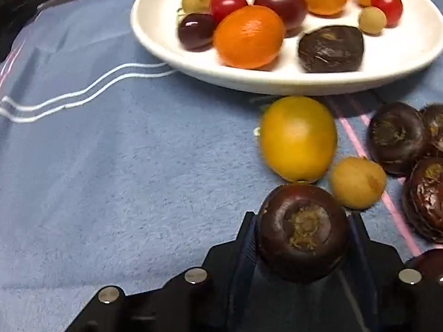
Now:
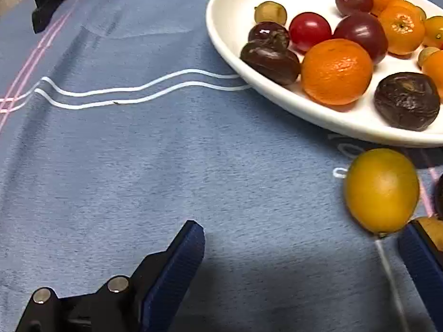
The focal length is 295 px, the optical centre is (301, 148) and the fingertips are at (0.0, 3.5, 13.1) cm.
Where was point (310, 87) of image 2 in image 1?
[222, 56]
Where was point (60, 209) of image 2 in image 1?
[22, 208]
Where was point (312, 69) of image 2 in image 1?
[220, 39]
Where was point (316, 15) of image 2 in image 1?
out of view
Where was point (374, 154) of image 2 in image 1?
[278, 102]
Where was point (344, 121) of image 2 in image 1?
[259, 79]
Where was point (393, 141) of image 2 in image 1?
[312, 90]
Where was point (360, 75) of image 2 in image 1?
[266, 34]
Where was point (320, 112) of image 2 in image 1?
[237, 76]
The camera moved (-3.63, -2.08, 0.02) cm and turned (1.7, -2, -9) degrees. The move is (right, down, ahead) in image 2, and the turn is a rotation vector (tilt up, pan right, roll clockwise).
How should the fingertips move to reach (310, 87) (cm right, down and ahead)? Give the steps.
Match in image 1: (222, 56)
Lens distortion: small
Corrected for the turn = (222, 56) rotated by (-1.7, 2, 9) degrees = (248, 56)
Parallax in x = 248 - 310 = -62 px
Pixels from centre = 248 - 301 = -53 px
Depth = (focal length * move right - pixels from centre * move ahead) / parallax = (295 * (-3.63) - (-53) * 0.02) / (-62) = (-1070.85 - (-1.06)) / (-62) = -1069.79 / (-62) = 17.3 cm
Right of the camera = (x - centre x) * depth / focal length = (310 - 301) * 17.3 / 295 = 0.5 cm
Down from the camera = (y - centre y) * depth / focal length = (87 - 148) * 17.3 / 295 = -3.6 cm
Offset = (right, down, depth) - fingertips = (0.5, -3.6, 17.3) - (0.0, 3.5, 13.1) = (0.5, -7.1, 4.2) cm
Would the fingertips close on that exact spot? no
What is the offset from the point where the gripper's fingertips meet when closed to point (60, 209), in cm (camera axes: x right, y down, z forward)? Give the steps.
Match in image 1: (22, 208)
Lens distortion: too large to triangulate
Depth ~ 11.9 cm
Right of the camera ~ -13.3 cm
Down from the camera ~ 3.3 cm
Offset = (right, down, depth) - fingertips = (-13.3, 3.3, 11.9) - (0.0, 3.5, 13.1) = (-13.3, -0.2, -1.2) cm
Would the fingertips close on that exact spot? no
